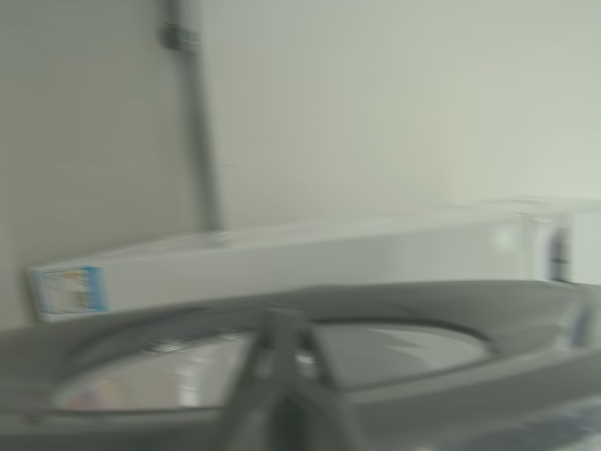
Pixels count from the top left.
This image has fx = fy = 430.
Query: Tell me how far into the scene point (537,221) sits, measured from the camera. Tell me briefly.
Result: Roughly 41.0 cm.
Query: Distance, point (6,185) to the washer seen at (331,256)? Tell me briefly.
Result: Straight line: 47.5 cm.
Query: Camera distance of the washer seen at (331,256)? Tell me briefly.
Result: I'd estimate 45.8 cm.
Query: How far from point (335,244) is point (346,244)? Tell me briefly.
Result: Roughly 1.1 cm in a straight line.
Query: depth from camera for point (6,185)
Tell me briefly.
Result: Around 59.1 cm.
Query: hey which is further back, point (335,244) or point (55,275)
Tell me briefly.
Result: Point (55,275) is deeper.
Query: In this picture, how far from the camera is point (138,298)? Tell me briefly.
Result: The depth is 51.8 cm.
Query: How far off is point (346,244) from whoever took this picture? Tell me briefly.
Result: It's about 45.3 cm away.
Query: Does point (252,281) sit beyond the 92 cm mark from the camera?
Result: No.
